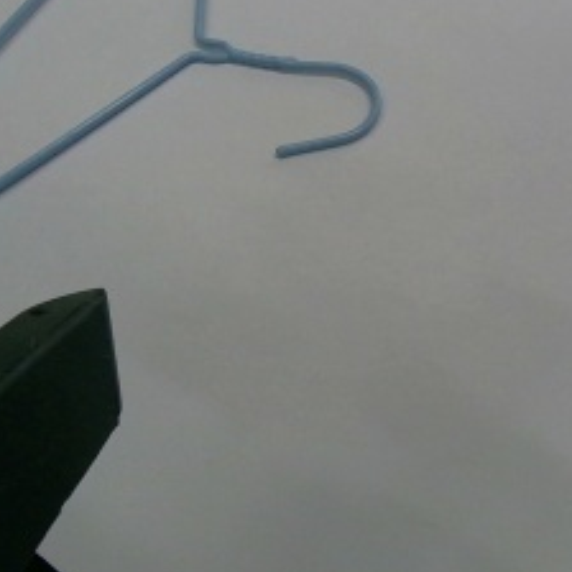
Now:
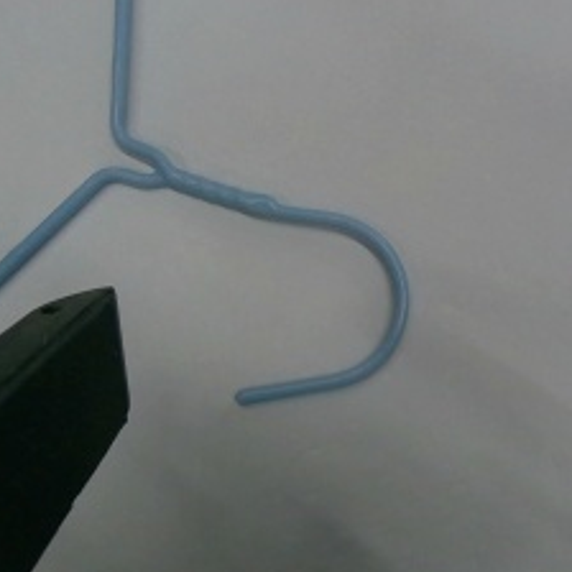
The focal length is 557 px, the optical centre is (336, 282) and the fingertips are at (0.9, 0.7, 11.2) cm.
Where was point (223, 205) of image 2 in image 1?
[263, 67]
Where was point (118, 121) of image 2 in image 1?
[199, 26]
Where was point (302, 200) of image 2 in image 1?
[314, 56]
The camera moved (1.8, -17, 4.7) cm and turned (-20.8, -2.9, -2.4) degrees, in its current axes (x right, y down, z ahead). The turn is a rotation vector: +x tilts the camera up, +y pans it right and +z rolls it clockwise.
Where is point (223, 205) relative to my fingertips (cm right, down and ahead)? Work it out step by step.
Match in image 1: (263, 67)
Lens distortion: small
With the camera's turn undone = (263, 67) rotated by (20.8, 2.9, 2.4) degrees = (293, -219)
Disparity in y = -219 - 205 = -424 px
Pixels from centre = -219 - 282 = -501 px
Depth = (focal length * move down - pixels from centre * move ahead) / disparity = (557 * (-17) - (-501) * 4.7) / (-424) = (-9469 - (-2354.7)) / (-424) = -7114.3 / (-424) = 16.8 cm
Right of the camera = (x - centre x) * depth / focal length = (223 - 336) * 16.8 / 557 = -3.4 cm
Down from the camera = (y - centre y) * depth / focal length = (205 - 282) * 16.8 / 557 = -2.3 cm
From the fingertips = (right, down, depth) - fingertips = (-3.4, -2.3, 16.8) - (0.9, 0.7, 11.2) = (-4.3, -3.0, 5.6) cm
If I closed now, would that point be between the fingertips? no
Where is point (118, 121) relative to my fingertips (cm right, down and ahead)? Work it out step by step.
Match in image 1: (199, 26)
Lens distortion: small
With the camera's turn undone = (199, 26) rotated by (20.8, 2.9, 2.4) degrees = (212, -286)
Disparity in y = -286 - 121 = -407 px
Pixels from centre = -286 - 282 = -568 px
Depth = (focal length * move down - pixels from centre * move ahead) / disparity = (557 * (-17) - (-568) * 4.7) / (-407) = (-9469 - (-2669.6)) / (-407) = -6799.4 / (-407) = 16.7 cm
Right of the camera = (x - centre x) * depth / focal length = (118 - 336) * 16.7 / 557 = -6.5 cm
Down from the camera = (y - centre y) * depth / focal length = (121 - 282) * 16.7 / 557 = -4.8 cm
From the fingertips = (right, down, depth) - fingertips = (-6.5, -4.8, 16.7) - (0.9, 0.7, 11.2) = (-7.4, -5.5, 5.5) cm
If I closed now, would that point be between the fingertips? no
